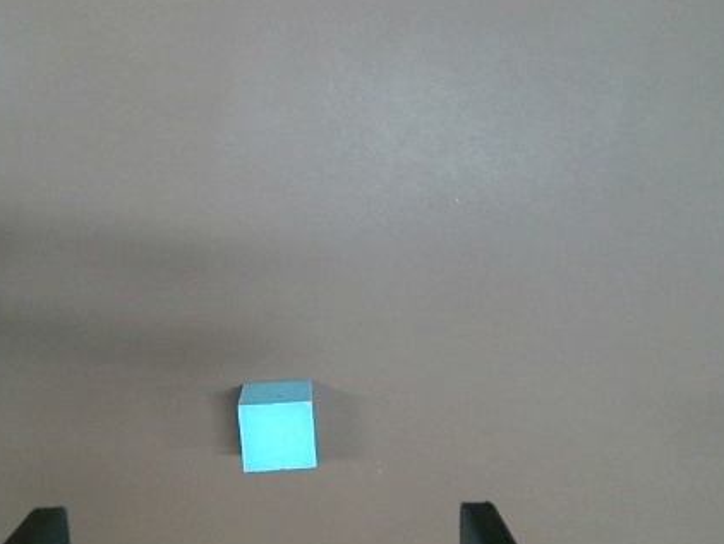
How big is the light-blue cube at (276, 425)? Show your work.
Actual span ≈ 7.5 cm
Edges: (274, 381), (279, 468)
Span in pixels = √((279 - 274)² + (468 - 381)²) = 87 px
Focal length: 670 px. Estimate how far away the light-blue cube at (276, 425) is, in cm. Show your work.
Distance = focal length · actual span / span in pixels = 670 · 7.5 / 87 = 57.8 cm
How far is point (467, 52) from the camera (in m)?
0.560
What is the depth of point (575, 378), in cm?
60.3
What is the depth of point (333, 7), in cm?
55.3
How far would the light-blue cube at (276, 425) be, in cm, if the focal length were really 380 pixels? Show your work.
Distance = focal length · actual span / span in pixels = 380 · 7.5 / 87 = 32.8 cm
